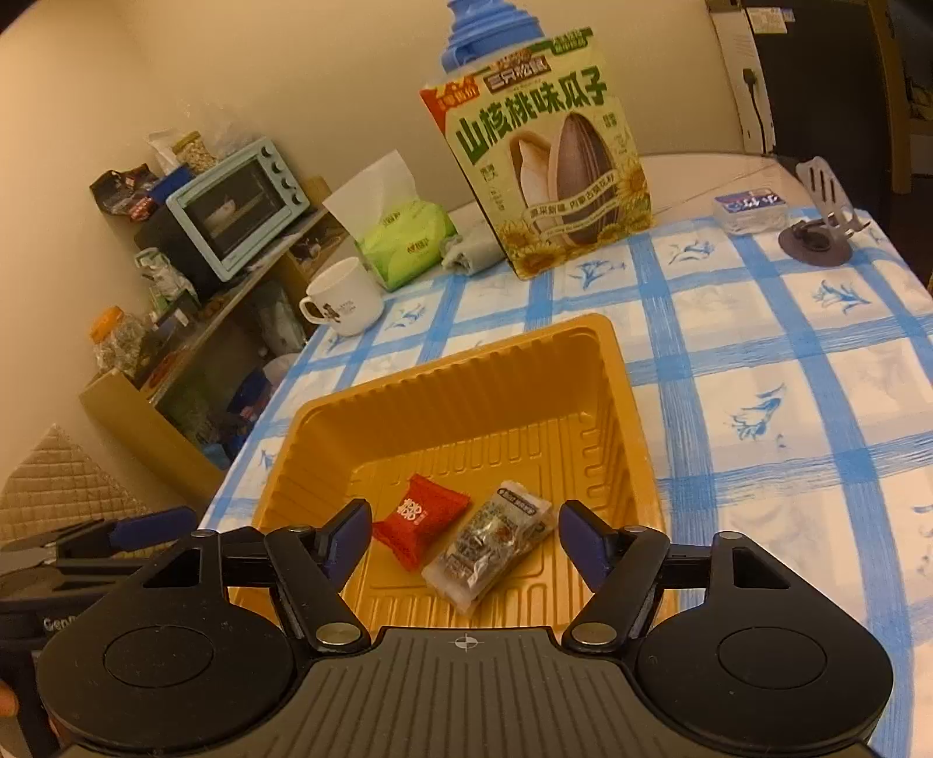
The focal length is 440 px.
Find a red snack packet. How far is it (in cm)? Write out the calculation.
Location: (419, 516)
Opposite edges: (400, 502), (440, 536)
Span in pixels = sqrt((440 - 400)^2 + (536 - 502)^2) = 52 px
Physical span ≈ 3.6 cm
Depth = focal length * physical span / span in pixels = 440 * 3.6 / 52 = 30.5 cm
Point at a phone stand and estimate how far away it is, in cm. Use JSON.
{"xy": [817, 228], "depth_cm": 33.1}
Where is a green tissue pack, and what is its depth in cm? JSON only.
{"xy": [402, 239], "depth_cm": 59.5}
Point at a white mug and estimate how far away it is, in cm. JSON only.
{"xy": [343, 298], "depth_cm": 53.4}
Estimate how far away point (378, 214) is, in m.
0.600
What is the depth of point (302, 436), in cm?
35.7
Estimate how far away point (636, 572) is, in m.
0.074
